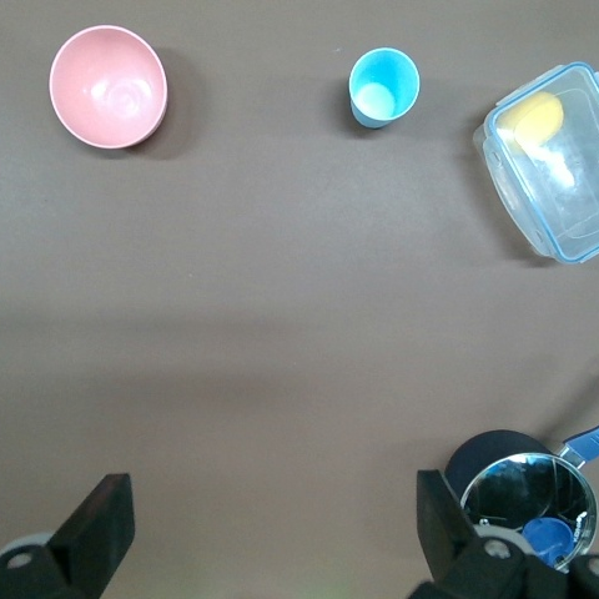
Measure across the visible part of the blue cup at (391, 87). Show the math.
True span ≈ 8.0 cm
Edge pixels: (350, 87), (418, 87)
Span in the image = 418 - 350 = 68 px
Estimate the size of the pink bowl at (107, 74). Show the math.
True span ≈ 13.5 cm
Edge pixels: (108, 25), (108, 147)
Span in the image = 147 - 25 = 122 px
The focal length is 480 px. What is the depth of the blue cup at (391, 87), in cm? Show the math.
Depth = focal length · true span / span in the image = 480 · 8.0 / 68 = 56.5 cm
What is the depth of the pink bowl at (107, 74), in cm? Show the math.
Depth = focal length · true span / span in the image = 480 · 13.5 / 122 = 53.1 cm
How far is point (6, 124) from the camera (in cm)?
60.3
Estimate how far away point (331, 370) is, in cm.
64.2
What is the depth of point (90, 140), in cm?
56.3
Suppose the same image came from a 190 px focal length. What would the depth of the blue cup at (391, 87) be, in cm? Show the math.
Depth = focal length · true span / span in the image = 190 · 8.0 / 68 = 22.4 cm
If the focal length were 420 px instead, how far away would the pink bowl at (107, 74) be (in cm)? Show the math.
Depth = focal length · true span / span in the image = 420 · 13.5 / 122 = 46.5 cm
